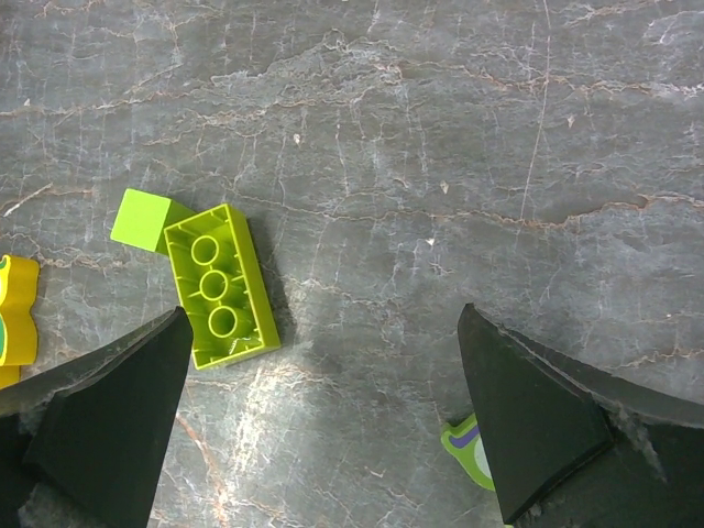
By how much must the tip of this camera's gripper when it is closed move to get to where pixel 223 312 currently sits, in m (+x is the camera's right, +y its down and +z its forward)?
(-0.045, 0.003, 0.047)

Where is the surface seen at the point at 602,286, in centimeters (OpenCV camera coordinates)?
(9.6, 0.9, 18.7)

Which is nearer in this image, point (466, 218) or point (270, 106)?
point (466, 218)

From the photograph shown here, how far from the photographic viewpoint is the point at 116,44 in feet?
0.84

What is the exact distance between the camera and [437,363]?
19.4cm

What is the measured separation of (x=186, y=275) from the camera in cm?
20.2

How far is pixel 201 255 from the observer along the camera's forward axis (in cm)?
20.2

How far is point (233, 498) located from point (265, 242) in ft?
0.37

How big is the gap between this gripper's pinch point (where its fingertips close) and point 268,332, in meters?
0.05

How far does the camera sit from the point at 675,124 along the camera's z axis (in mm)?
192

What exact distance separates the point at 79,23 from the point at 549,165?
265mm

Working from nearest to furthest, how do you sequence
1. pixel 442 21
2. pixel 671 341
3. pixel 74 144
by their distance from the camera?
pixel 671 341 < pixel 442 21 < pixel 74 144

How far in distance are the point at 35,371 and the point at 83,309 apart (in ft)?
0.13

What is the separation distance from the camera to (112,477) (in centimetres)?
9.3

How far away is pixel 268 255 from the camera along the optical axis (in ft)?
0.71

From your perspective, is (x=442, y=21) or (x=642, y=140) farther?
(x=442, y=21)

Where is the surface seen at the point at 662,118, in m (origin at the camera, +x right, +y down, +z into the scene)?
(0.123, -0.058, 0.193)

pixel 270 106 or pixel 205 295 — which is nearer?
pixel 205 295

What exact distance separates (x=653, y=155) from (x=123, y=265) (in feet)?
0.79

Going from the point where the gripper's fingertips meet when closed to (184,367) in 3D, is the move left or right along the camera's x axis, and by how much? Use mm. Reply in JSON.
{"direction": "left", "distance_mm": 42}

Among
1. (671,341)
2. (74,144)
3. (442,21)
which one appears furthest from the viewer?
(74,144)

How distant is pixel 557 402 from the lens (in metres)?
0.09

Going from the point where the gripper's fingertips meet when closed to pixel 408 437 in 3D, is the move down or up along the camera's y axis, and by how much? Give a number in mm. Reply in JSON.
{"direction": "down", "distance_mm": 52}

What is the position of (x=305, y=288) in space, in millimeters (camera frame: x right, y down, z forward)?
(-21, 11, 210)

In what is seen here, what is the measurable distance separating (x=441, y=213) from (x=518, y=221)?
3.1cm

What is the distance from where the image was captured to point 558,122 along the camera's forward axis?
201 millimetres

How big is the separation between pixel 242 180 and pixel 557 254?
0.14 metres
